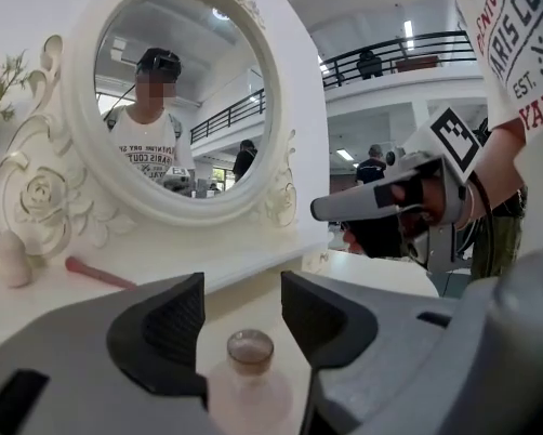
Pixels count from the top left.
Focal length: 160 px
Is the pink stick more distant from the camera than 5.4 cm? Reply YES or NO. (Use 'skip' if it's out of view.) YES
